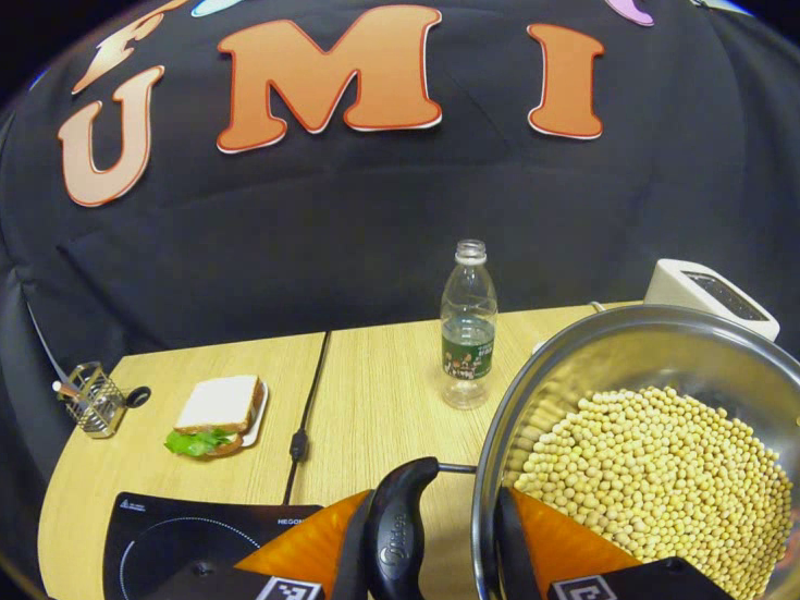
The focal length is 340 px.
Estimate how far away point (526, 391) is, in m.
0.163
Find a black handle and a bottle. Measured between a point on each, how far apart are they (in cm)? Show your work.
Black handle: at (393, 537), depth ≈ 10.4 cm
Bottle: at (470, 294), depth ≈ 34.4 cm
Difference across the image ≈ 14.4 cm
Depth difference = 34.4 - 10.4 = 24.0 cm
Total distance = √(difference across the image² + depth difference²) = √(14.4² + 24.0²) = 28.0 cm
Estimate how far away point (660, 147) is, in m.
0.415
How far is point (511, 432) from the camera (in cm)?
14.7
